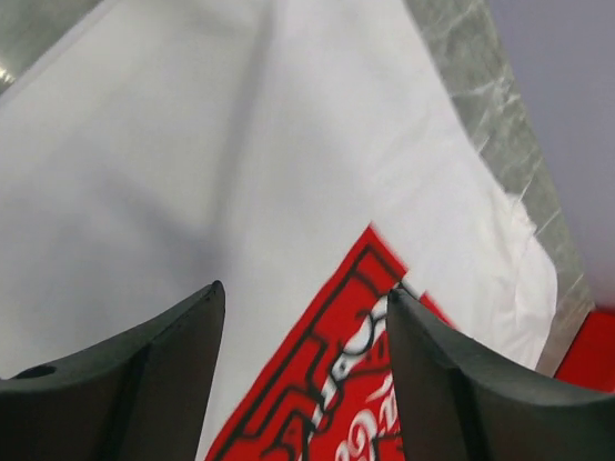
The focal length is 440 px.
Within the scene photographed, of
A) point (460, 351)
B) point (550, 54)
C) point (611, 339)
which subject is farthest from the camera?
point (611, 339)

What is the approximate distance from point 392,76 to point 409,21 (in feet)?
0.132

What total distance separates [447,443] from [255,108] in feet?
0.724

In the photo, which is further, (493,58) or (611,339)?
(611,339)

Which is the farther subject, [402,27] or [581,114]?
[581,114]

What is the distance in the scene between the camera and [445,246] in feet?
1.300

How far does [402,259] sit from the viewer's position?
0.365 meters

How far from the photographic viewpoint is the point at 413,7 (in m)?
0.313

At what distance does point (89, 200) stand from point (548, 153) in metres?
0.441

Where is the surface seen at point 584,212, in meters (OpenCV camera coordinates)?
(0.325, -0.021, 0.496)

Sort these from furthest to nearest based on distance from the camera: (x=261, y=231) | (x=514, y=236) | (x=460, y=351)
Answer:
(x=514, y=236), (x=261, y=231), (x=460, y=351)

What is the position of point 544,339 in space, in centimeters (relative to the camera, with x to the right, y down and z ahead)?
(32.4, 14.9, 57.5)

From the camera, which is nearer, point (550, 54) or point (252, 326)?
point (252, 326)

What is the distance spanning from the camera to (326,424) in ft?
1.168

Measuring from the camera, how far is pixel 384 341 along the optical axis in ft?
1.232

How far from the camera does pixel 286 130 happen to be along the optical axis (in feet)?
0.901

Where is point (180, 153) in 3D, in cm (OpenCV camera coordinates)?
(-6.9, -4.1, 24.0)

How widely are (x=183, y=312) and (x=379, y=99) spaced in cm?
24.4

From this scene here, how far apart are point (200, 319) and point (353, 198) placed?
0.212 meters

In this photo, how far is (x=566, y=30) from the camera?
33.7cm

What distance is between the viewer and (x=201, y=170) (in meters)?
0.248

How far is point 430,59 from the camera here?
333 millimetres

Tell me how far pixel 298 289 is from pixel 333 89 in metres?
0.138
